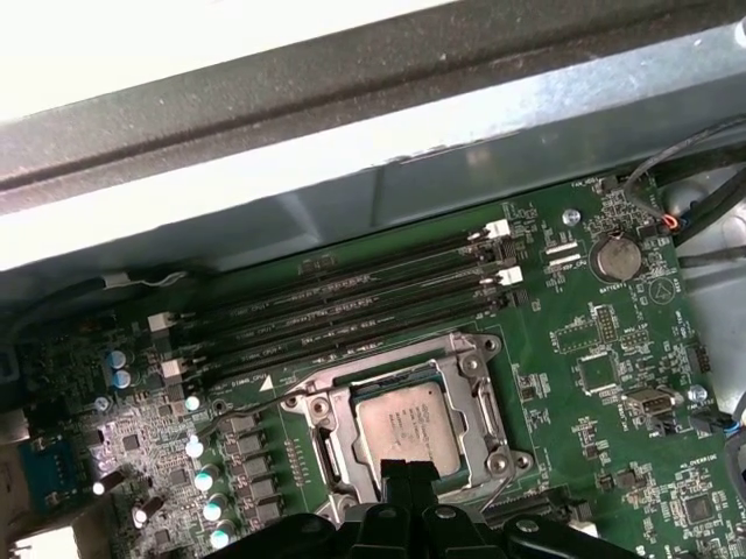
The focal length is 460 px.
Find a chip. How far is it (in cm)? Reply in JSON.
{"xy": [697, 507], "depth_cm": 21.2}
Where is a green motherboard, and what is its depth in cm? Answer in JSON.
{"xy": [550, 288], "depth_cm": 21.2}
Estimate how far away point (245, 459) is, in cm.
20.5
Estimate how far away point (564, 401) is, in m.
0.212
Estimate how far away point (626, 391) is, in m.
0.212
